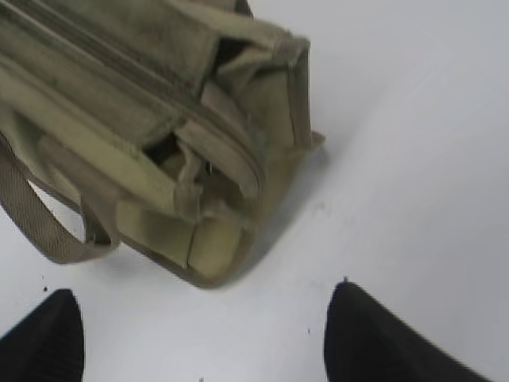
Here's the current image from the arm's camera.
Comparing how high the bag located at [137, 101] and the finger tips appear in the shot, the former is higher.
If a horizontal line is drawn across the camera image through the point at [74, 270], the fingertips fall below it.
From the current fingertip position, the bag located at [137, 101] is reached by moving 3.2 cm to the left, 2.4 cm up and 16.6 cm forward.
